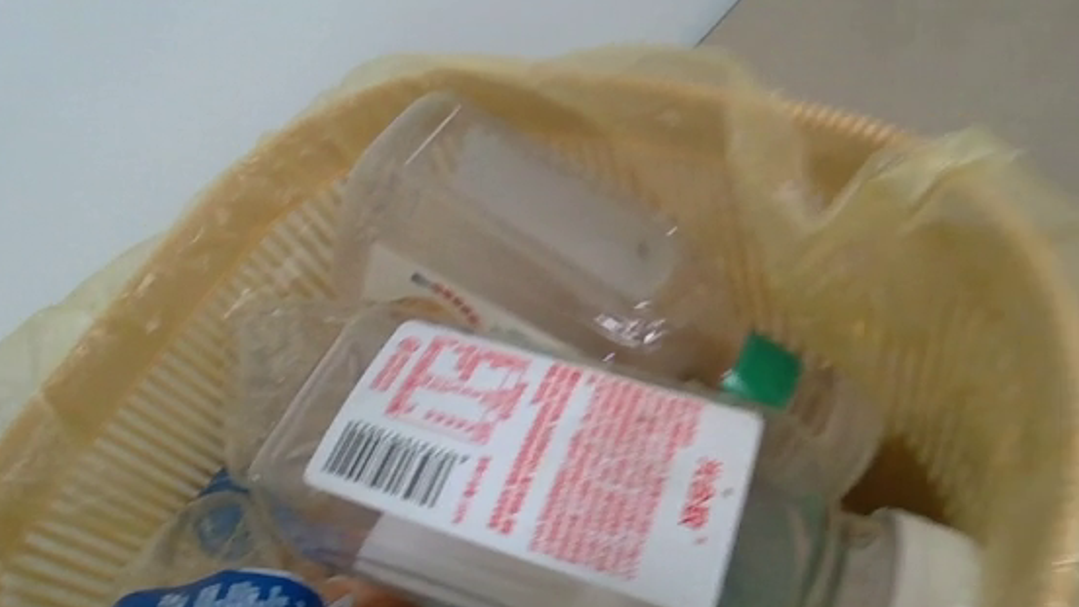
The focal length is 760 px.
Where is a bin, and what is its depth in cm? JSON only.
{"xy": [1031, 340], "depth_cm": 13.0}
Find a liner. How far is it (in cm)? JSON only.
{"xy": [943, 184], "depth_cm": 14.3}
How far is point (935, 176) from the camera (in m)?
0.143
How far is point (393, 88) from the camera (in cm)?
23.3
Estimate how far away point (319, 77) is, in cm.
45.8
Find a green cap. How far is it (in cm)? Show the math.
Pixel: (767, 364)
Opposite edges: (738, 360), (794, 388)
Size in pixels = √((794 − 738)² + (388 − 360)²) = 63 px
Physical size ≈ 1.8 cm
Depth = focal length × physical size ÷ size in pixels = 760 × 1.8 ÷ 63 = 21.7 cm
